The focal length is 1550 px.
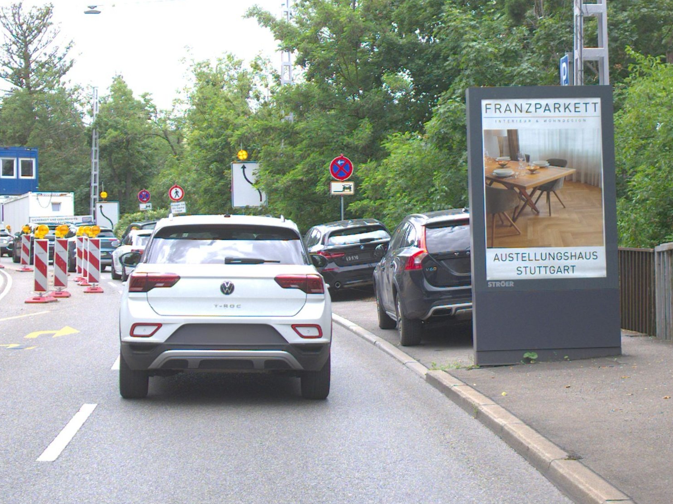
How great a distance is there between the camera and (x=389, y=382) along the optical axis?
48.2 feet

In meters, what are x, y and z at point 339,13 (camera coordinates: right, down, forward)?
(0.09, -6.90, 45.03)

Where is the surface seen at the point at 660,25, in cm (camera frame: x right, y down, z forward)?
(716, -497, 3427)

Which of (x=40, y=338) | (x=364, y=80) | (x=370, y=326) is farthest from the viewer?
(x=364, y=80)

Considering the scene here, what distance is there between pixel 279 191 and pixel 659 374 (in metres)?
41.8

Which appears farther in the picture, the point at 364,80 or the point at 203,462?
the point at 364,80

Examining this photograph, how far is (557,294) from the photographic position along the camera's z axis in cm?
1467

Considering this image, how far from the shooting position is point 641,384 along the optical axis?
41.2 feet

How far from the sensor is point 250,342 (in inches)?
476

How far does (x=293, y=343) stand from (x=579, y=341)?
12.2 feet

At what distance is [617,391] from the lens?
12.3m

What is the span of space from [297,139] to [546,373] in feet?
124

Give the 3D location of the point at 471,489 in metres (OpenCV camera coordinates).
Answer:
(0.78, 1.36, 8.96)

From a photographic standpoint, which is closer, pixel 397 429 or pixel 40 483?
pixel 40 483

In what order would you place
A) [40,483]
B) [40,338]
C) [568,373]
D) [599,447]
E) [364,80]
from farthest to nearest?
[364,80]
[40,338]
[568,373]
[599,447]
[40,483]

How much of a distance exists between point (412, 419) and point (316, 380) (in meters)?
0.88

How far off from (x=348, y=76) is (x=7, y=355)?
2869cm

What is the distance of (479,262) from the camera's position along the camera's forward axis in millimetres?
17401

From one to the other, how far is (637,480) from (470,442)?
8.10 feet

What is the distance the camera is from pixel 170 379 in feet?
41.5

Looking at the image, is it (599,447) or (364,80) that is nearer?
(599,447)

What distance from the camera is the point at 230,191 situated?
61616mm

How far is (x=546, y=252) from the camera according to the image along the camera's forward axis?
48.2ft
